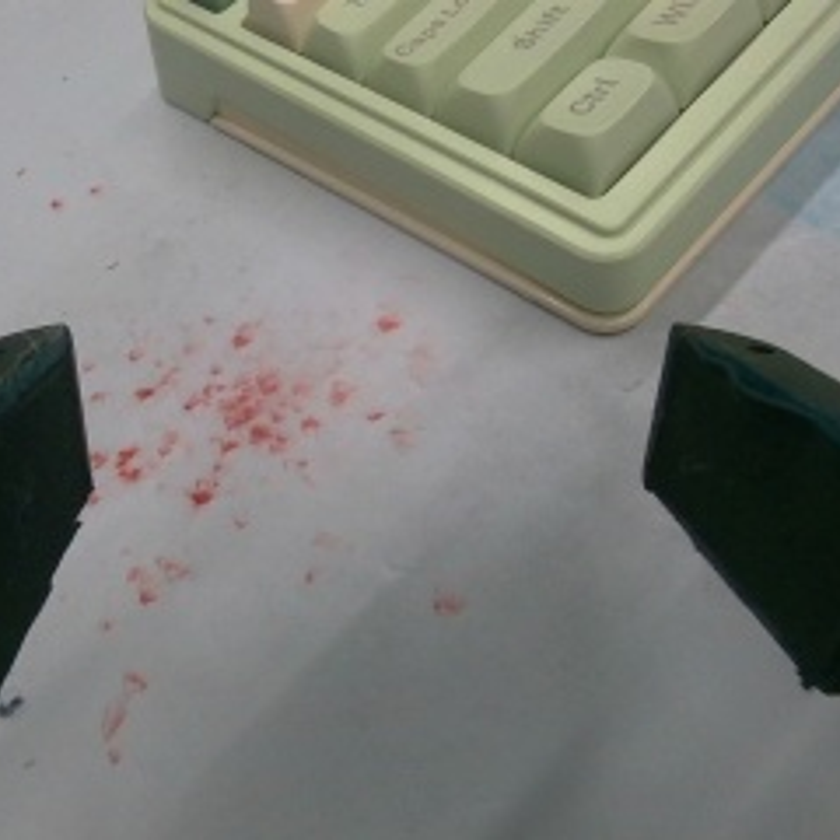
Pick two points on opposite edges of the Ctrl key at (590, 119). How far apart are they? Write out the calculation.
Real span ≈ 1.7 cm
Edges: (562, 91), (631, 161)
Span in pixels = sqrt((631 - 562)^2 + (161 - 91)^2) = 98 px
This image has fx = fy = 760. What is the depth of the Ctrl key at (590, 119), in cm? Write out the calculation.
Depth = focal length * real span / span in pixels = 760 * 1.7 / 98 = 13.2 cm
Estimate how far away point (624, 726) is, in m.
0.11
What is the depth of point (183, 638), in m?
0.14
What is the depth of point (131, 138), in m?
0.21
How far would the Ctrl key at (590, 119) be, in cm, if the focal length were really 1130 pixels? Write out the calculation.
Depth = focal length * real span / span in pixels = 1130 * 1.7 / 98 = 19.6 cm
